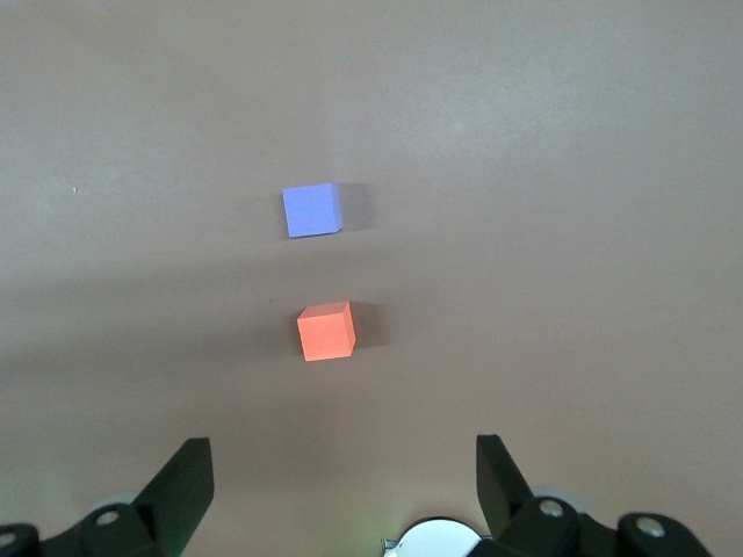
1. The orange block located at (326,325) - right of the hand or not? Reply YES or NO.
NO.
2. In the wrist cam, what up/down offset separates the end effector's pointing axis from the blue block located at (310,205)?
In the eye-in-hand camera, the up/down gap between the gripper's aim and the blue block located at (310,205) is 10.5 centimetres up.
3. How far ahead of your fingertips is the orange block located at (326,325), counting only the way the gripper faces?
For the fingertips to be even with the orange block located at (326,325), the arm must advance 42.0 centimetres.
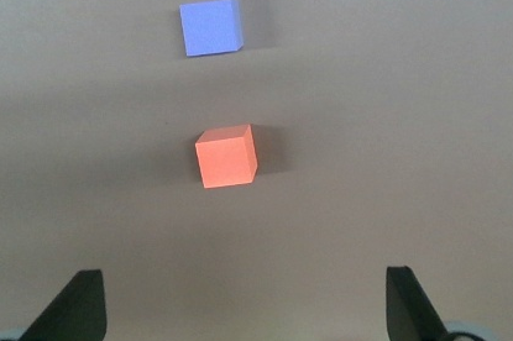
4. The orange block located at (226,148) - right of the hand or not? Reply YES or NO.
NO.
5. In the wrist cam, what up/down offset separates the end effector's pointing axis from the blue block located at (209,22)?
In the eye-in-hand camera, the up/down gap between the gripper's aim and the blue block located at (209,22) is 10.5 centimetres up.
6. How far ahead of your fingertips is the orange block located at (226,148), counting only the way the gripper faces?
For the fingertips to be even with the orange block located at (226,148), the arm must advance 42.0 centimetres.
